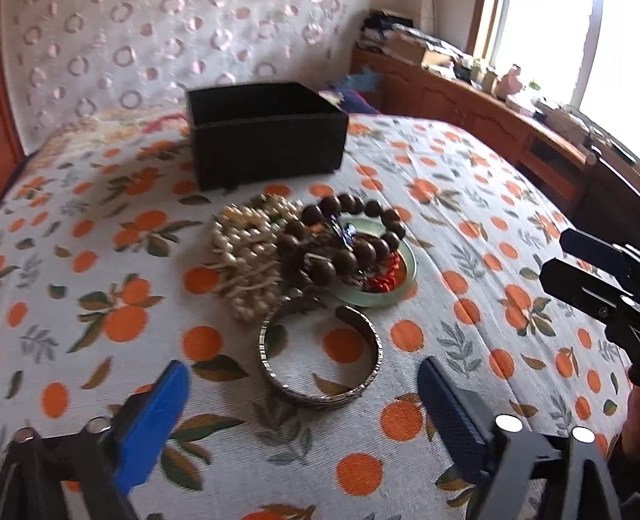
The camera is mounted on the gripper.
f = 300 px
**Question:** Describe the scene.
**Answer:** A pile of beaded jewellery and an open metal cuff lie on a cloth printed with oranges and leaves, with an empty-looking black box behind them. Gripper jaws reach in from the lower edge, and another dark gripper-like device is at the right. In the background, wooden cabinets with cluttered tops stand beneath a bright window.

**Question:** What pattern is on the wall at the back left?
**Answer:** Circles and dots

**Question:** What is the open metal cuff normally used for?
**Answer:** Wearing on the wrist as jewellery

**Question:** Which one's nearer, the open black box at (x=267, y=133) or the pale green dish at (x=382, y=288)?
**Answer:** the pale green dish

